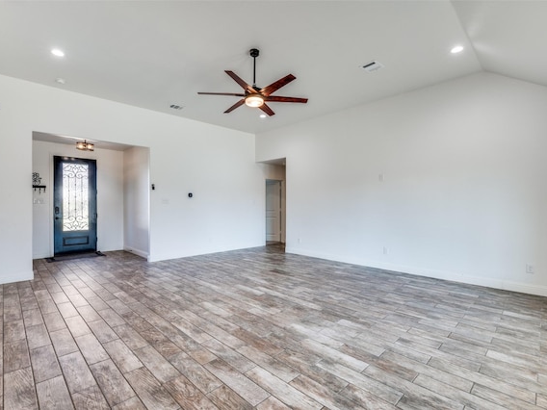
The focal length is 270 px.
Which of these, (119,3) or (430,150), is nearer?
(119,3)

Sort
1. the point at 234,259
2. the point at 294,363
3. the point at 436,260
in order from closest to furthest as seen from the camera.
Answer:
the point at 294,363 < the point at 436,260 < the point at 234,259

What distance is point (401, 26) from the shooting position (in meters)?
3.21

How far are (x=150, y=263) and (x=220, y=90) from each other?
3853mm

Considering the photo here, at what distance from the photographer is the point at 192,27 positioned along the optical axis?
10.3 feet

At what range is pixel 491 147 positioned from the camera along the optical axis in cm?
437

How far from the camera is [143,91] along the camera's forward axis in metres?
4.93

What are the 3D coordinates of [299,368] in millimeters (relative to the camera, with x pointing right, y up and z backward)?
(210, -1321, -2213)

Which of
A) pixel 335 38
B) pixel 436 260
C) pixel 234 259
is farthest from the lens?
pixel 234 259

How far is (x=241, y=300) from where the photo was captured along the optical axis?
12.1 feet

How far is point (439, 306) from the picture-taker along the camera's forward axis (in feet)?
11.7

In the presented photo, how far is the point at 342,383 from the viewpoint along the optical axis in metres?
2.04

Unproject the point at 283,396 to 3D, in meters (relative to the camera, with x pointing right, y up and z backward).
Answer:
(0.07, -1.32, -1.88)

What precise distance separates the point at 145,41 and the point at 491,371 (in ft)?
16.1

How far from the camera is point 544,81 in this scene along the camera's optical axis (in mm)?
3851

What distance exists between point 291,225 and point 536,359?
17.1 ft

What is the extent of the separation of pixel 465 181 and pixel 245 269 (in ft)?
13.6

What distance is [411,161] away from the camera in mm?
5180

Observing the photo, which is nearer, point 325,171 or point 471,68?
point 471,68

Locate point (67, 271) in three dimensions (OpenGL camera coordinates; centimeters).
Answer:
(-395, -129, -507)

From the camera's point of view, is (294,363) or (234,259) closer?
(294,363)

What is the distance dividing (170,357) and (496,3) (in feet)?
14.7

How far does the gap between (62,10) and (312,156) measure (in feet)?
16.9
